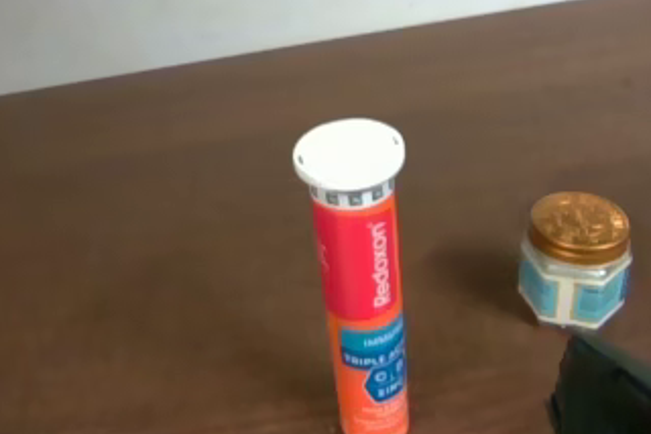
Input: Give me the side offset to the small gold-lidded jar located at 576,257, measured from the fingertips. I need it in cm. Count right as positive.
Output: 13.9
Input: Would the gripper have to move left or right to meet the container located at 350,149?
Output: right
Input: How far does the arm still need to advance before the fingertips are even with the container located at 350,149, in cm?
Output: 10.8
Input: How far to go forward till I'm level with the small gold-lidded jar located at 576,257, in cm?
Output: 15.3
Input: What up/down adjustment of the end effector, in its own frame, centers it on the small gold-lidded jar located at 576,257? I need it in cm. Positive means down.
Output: 9.1
